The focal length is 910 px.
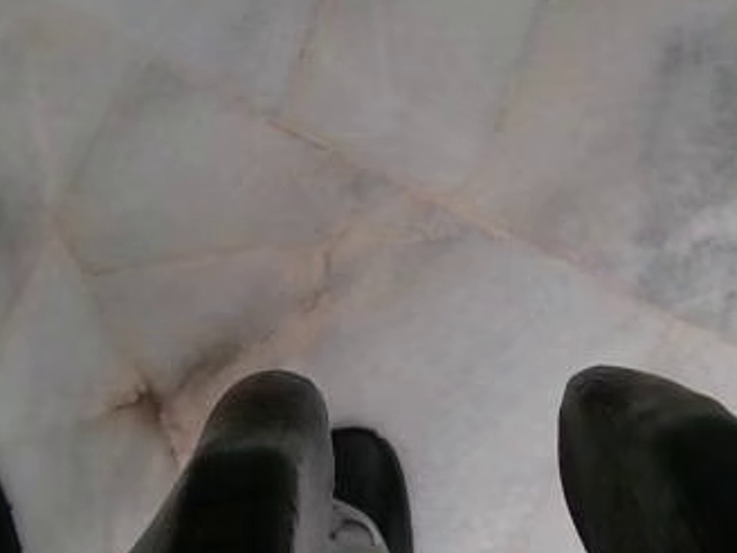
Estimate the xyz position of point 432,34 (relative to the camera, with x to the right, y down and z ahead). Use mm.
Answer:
(46, -172, 665)

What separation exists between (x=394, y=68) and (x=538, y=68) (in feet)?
0.334

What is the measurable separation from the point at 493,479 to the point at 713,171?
10.42 inches

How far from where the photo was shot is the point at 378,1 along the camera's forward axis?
0.670 meters

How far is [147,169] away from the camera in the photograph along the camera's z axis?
667 millimetres

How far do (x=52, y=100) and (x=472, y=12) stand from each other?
1.027ft

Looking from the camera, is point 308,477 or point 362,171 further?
point 362,171

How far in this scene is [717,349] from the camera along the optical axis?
63.3cm

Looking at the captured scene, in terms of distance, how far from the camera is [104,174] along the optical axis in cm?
66.8

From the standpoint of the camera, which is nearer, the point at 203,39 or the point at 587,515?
the point at 587,515

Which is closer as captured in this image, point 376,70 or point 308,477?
point 308,477

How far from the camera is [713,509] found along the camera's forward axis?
0.224 ft

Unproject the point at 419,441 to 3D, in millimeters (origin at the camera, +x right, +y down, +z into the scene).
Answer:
(36, 117, 635)

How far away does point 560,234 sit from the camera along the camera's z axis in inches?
25.41

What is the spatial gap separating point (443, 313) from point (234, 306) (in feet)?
0.490

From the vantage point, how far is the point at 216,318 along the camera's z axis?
0.652 meters

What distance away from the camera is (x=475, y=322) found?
0.642m

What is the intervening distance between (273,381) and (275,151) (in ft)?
1.899

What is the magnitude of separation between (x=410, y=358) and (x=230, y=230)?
159 mm

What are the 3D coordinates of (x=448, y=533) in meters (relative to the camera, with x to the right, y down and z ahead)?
(0.056, 0.181, 0.628)

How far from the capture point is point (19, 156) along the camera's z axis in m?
0.674
